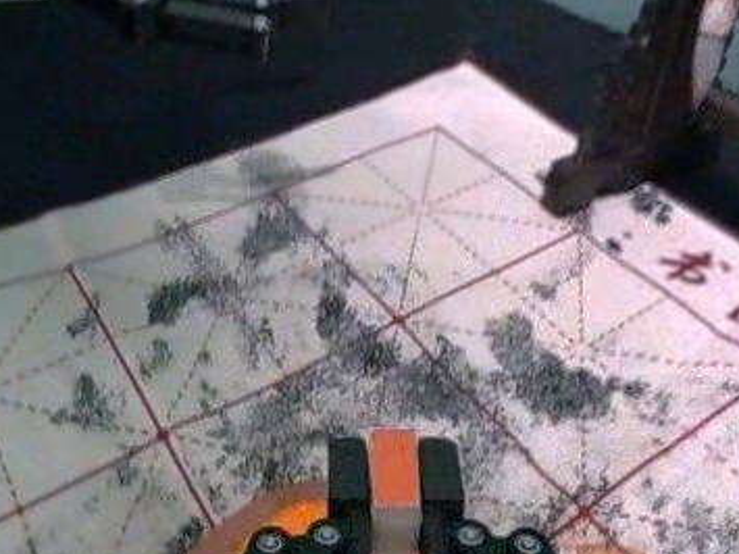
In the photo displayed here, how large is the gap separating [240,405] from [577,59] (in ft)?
0.985

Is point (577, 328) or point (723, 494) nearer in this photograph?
point (723, 494)

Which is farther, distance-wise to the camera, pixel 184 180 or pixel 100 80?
pixel 100 80

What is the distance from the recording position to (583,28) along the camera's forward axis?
50.2 cm

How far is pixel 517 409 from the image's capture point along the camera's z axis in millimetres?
291

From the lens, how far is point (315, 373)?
0.994 ft

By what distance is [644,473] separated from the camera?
0.271 metres

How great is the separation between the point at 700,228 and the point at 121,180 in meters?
0.265

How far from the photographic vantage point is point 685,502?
26.3cm

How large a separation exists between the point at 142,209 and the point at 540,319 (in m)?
0.182

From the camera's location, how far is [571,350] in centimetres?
31.1

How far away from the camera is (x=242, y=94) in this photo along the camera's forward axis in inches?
17.46

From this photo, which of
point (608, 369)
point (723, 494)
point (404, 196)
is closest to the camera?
point (723, 494)

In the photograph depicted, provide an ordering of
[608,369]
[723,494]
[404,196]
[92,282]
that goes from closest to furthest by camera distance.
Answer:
1. [723,494]
2. [608,369]
3. [92,282]
4. [404,196]

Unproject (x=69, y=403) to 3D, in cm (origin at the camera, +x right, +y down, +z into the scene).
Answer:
(-10.5, 4.4, 29.0)

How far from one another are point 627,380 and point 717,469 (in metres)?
0.044

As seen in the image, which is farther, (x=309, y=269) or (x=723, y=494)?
(x=309, y=269)

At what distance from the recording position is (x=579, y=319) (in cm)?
32.3

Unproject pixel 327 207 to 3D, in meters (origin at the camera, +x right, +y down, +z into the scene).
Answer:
(-0.019, -0.032, 0.373)

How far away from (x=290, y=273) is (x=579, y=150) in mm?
137

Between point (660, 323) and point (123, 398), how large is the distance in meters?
0.203

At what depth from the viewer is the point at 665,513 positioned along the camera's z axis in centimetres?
26.1

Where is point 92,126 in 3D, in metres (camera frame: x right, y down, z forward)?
(-0.144, -0.079, 0.418)
